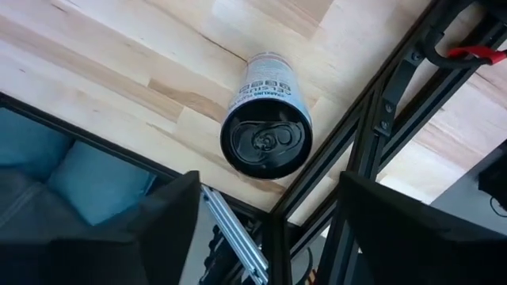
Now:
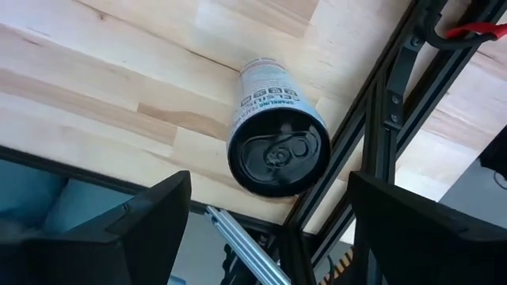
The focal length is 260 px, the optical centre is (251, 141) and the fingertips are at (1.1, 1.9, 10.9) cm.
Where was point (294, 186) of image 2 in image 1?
[276, 170]
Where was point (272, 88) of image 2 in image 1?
[269, 80]
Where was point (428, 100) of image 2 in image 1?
[422, 114]
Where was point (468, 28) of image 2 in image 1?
[468, 50]
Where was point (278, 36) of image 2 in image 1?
[288, 34]
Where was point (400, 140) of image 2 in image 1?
[390, 148]
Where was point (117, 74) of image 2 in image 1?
[133, 48]
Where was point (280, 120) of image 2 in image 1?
[270, 110]
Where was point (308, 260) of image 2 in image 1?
[288, 248]
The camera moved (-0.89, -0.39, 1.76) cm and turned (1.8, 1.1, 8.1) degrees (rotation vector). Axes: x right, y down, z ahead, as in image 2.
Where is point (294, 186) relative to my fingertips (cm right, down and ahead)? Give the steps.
Match in image 1: (276, 170)
Lens distortion: small
With the camera's turn undone = (276, 170) rotated by (-1.8, -1.1, -8.1) degrees = (275, 175)
Shift in x = 275 - 294 = -19 px
Pixels from centre = 275 - 251 = 24 px
Depth = (focal length · move right - pixels from centre · move ahead) / shift = (260 · (-0.89) - 24 · 1.76) / (-19) = (-231.4 - 42.24) / (-19) = -273.64 / (-19) = 14.4 cm
Right of the camera = (x - centre x) · depth / focal length = (294 - 251) · 14.4 / 260 = 2.4 cm
Down from the camera = (y - centre y) · depth / focal length = (186 - 141) · 14.4 / 260 = 2.5 cm
Offset = (right, down, depth) - fingertips = (2.4, 2.5, 14.4) - (1.1, 1.9, 10.9) = (1.3, 0.6, 3.5) cm
Would the fingertips close on that exact spot? no
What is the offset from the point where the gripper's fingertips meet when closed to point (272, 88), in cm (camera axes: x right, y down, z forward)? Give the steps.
Match in image 1: (269, 80)
Lens distortion: small
With the camera's turn undone = (269, 80) rotated by (-1.8, -1.1, -8.1) degrees = (256, 87)
Shift in x = 256 - 272 = -16 px
Pixels from centre = 256 - 251 = 5 px
Depth = (focal length · move right - pixels from centre · move ahead) / shift = (260 · (-0.89) - 5 · 1.76) / (-16) = (-231.4 - 8.8) / (-16) = -240.2 / (-16) = 15.0 cm
Right of the camera = (x - centre x) · depth / focal length = (272 - 251) · 15.0 / 260 = 1.2 cm
Down from the camera = (y - centre y) · depth / focal length = (88 - 141) · 15.0 / 260 = -3.1 cm
Offset = (right, down, depth) - fingertips = (1.2, -3.1, 15.0) - (1.1, 1.9, 10.9) = (0.1, -5.0, 4.1) cm
Would the fingertips close on that exact spot? no
